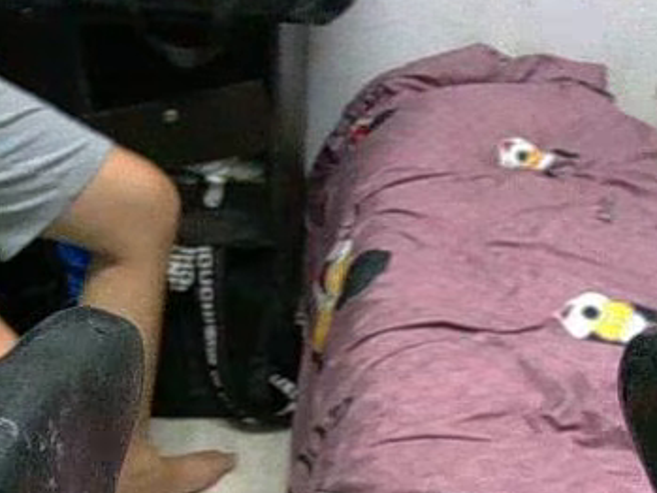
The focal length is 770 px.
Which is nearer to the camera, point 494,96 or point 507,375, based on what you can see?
point 507,375

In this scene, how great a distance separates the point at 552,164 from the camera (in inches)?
46.99

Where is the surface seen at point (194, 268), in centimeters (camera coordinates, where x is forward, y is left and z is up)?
(113.4, 19.5, -3.2)

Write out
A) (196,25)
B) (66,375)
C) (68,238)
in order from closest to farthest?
(66,375)
(68,238)
(196,25)

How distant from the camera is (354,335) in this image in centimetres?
80.2

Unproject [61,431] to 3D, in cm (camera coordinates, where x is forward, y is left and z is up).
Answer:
(7.2, 2.5, -1.8)

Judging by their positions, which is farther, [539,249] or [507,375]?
[539,249]

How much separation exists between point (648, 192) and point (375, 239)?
1.374 feet

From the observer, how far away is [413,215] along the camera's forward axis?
1.00 metres

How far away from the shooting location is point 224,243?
3.759 ft

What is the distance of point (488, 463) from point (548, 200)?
1.815 feet

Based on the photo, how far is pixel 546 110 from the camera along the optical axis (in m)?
1.29

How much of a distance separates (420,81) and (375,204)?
1.266ft

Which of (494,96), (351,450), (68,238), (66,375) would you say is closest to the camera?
(66,375)

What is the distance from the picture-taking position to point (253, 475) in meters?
1.15

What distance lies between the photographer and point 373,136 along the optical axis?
124.5cm

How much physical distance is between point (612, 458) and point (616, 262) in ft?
1.21

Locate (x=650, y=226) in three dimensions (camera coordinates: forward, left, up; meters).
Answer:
(0.985, -0.411, 0.025)

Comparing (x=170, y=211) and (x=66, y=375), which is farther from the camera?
(x=170, y=211)

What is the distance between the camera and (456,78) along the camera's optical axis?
1.34m

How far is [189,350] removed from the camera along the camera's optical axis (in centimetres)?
117.7

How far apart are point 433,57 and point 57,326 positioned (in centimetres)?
136.4

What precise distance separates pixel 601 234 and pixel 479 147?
0.910 ft
